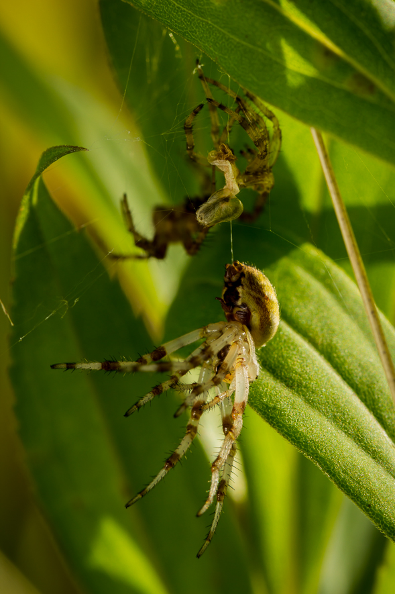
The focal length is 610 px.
Does the camera see pixel 310,492 at a greater distance than pixel 323,6? Return a boolean.
Answer:
true
What distance separates the spider near 214,374 from the camera? Tell me briefly.
Answer:
The camera is 0.054 m from the spider near 214,374.
Let me know the depth of pixel 158,422. Tell me briefly.
Answer:
Close to 0.062 m.
Please report the distance between the lens and pixel 376,495. Tell me briefly.
Answer:
Estimated at 0.044 m.
distance the spider near 214,374 and pixel 158,422
Tell me briefly.
Answer:
0.011 m or so.
